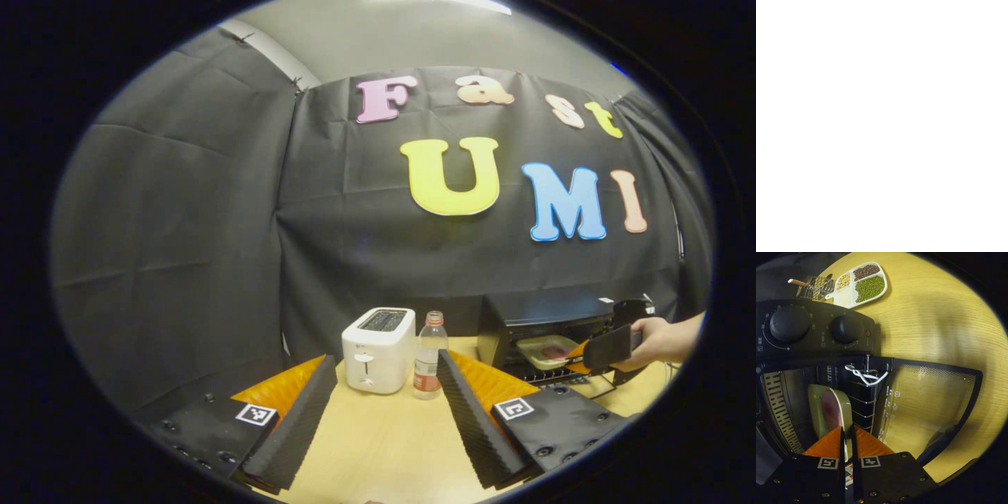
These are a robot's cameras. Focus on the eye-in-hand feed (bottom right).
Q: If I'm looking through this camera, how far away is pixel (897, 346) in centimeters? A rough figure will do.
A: 17 cm.
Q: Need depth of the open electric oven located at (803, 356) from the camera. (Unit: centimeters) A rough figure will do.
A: 8 cm.
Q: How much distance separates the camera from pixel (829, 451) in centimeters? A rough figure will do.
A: 7 cm.
